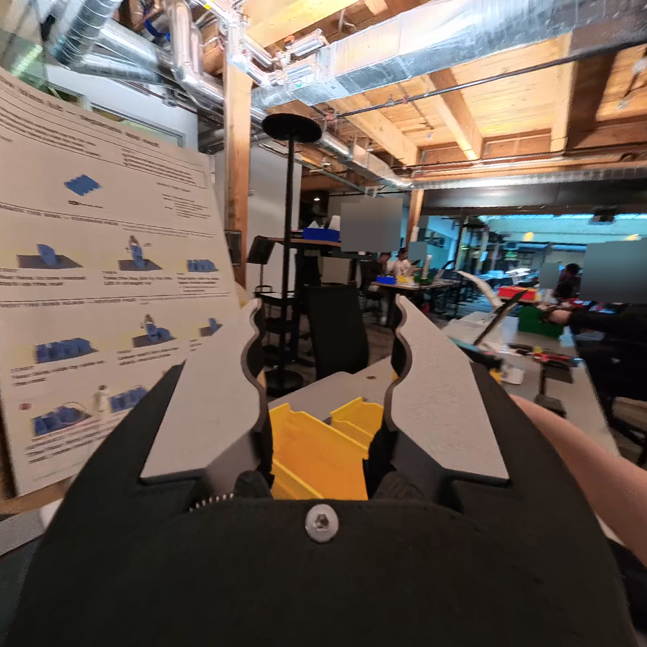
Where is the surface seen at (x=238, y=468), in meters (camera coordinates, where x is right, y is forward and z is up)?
(-0.020, 0.069, -0.035)

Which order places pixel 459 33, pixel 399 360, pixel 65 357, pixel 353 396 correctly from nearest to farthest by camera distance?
pixel 399 360
pixel 65 357
pixel 353 396
pixel 459 33

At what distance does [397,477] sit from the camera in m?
0.061

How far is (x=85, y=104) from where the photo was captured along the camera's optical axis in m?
2.901

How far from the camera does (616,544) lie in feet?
1.360

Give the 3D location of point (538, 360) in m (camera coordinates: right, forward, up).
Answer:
(1.104, 1.442, -0.194)

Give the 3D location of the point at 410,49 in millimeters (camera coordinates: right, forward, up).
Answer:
(637, 2070, 1989)

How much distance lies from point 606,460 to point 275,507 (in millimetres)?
422

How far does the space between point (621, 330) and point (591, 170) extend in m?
4.558

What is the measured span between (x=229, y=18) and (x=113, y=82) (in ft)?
5.332

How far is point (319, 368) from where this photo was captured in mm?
1133

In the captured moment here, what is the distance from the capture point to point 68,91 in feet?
9.209

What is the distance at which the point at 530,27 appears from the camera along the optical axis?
175.1 cm

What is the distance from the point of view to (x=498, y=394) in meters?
0.078

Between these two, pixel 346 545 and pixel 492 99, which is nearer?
pixel 346 545

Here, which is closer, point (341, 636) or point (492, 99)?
point (341, 636)

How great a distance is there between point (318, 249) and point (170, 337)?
2425mm

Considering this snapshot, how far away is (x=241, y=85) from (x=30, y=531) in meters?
3.452

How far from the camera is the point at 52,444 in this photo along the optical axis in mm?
302

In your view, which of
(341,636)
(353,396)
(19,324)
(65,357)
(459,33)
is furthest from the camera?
(459,33)

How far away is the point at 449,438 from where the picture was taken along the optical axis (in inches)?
2.65

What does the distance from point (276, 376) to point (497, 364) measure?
2125 millimetres

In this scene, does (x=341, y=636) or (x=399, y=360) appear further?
(x=399, y=360)
